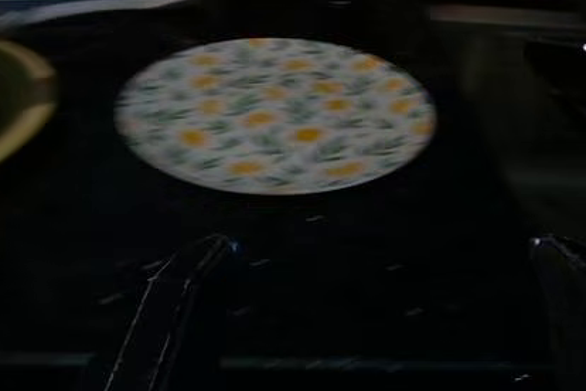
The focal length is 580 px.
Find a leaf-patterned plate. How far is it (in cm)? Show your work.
Location: (249, 114)
Opposite edges: (116, 116), (435, 116)
Size in pixels = 435 - 116 = 319 px
Actual size ~ 19.5 cm
Distance from the camera = focal length * actual size / size in pixels = 580 * 19.5 / 319 = 35.5 cm
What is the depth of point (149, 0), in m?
0.49
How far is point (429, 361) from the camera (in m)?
0.22
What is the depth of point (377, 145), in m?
0.34
